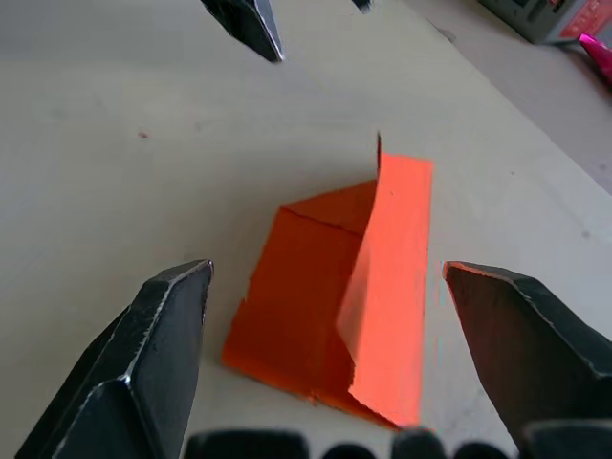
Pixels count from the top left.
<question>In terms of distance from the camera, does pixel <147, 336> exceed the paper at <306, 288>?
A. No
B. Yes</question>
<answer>A</answer>
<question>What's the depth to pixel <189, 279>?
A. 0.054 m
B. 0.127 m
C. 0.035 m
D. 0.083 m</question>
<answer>D</answer>
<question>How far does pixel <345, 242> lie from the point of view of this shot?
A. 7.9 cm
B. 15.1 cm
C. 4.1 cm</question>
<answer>B</answer>
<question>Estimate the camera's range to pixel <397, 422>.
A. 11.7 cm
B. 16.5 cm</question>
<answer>A</answer>
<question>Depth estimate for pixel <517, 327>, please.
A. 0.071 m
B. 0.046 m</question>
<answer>A</answer>
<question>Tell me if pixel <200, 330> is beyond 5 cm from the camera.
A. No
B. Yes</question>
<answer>B</answer>
